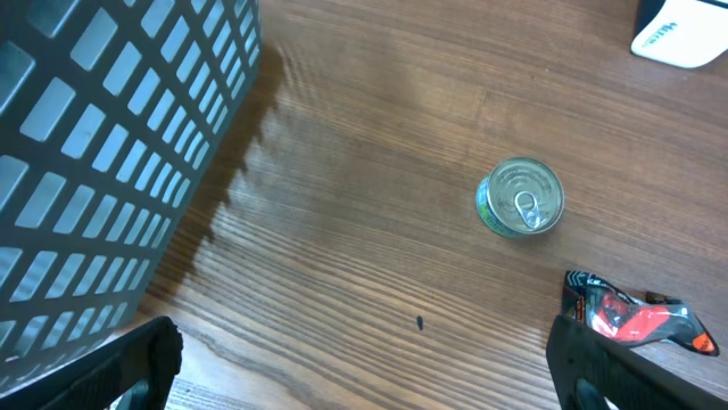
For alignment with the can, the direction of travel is right.
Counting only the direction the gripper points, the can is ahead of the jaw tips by 9.6 inches.
